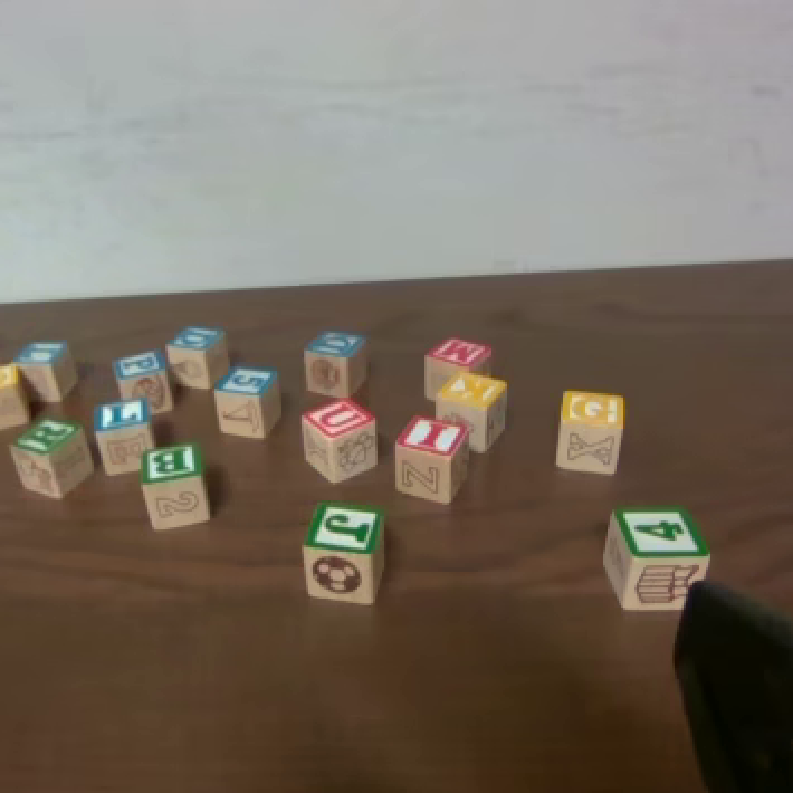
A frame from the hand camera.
<question>the depth at the block @ (653, 555)?
(1) 40 mm
(2) 286 mm
(3) 148 mm
(4) 77 mm</question>
<answer>(2) 286 mm</answer>
<question>The block @ (653, 555) width?
(1) 26 mm
(2) 17 mm
(3) 40 mm
(4) 63 mm</question>
<answer>(3) 40 mm</answer>
